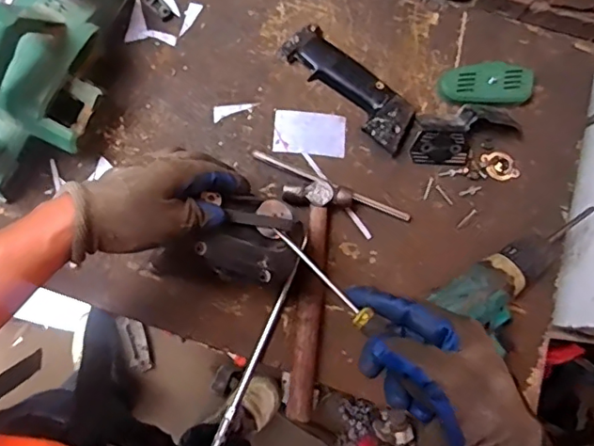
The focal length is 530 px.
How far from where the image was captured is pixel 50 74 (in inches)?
20.25

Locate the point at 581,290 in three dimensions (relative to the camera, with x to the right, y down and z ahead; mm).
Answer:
(310, 71, 637)

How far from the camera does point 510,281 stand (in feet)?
1.850

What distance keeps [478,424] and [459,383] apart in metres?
0.028

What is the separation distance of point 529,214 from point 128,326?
101.0 centimetres

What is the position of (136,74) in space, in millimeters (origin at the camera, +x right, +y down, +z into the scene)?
(-190, -175, 603)

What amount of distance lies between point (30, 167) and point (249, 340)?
0.304 m

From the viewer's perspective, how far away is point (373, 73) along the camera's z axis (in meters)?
0.631

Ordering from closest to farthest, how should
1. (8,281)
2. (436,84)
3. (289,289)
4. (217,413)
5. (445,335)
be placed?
1. (8,281)
2. (445,335)
3. (289,289)
4. (436,84)
5. (217,413)

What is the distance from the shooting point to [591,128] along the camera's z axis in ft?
2.346

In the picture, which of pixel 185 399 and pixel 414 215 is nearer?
pixel 414 215

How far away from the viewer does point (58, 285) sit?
0.559 m

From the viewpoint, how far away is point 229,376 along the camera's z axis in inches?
52.10

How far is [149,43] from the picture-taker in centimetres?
61.4

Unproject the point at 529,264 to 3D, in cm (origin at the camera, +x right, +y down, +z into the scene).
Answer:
(23.2, 4.0, 57.4)

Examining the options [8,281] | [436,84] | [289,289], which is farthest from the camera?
[436,84]

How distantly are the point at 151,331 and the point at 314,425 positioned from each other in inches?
18.07

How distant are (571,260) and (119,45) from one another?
0.590 meters

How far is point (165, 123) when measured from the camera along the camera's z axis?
0.600m

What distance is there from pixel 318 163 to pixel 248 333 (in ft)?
0.663

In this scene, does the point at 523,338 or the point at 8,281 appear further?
the point at 523,338

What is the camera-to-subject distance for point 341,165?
614 millimetres

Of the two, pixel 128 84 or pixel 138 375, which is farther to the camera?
pixel 138 375
